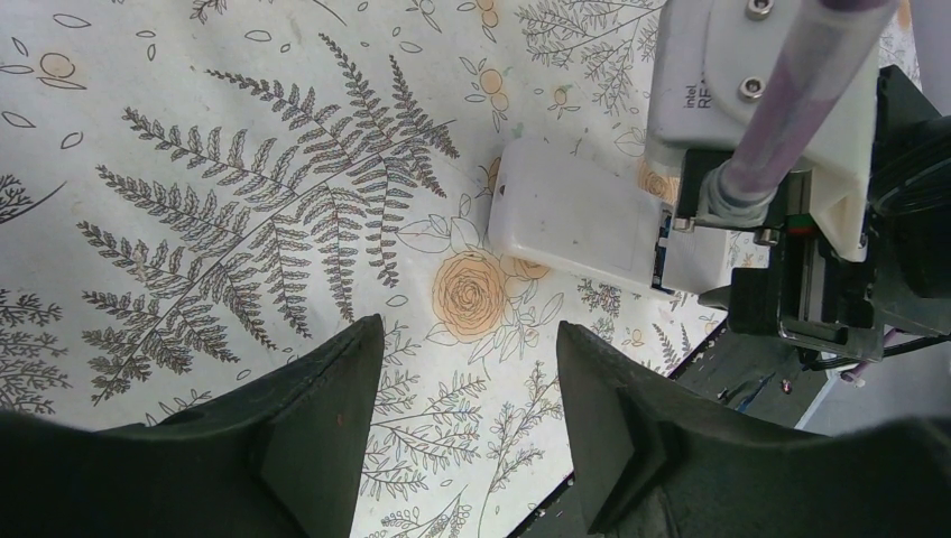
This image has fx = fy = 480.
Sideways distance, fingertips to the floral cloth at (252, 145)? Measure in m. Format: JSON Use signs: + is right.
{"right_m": -0.077}
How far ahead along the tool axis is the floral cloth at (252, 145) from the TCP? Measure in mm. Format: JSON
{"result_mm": 61}
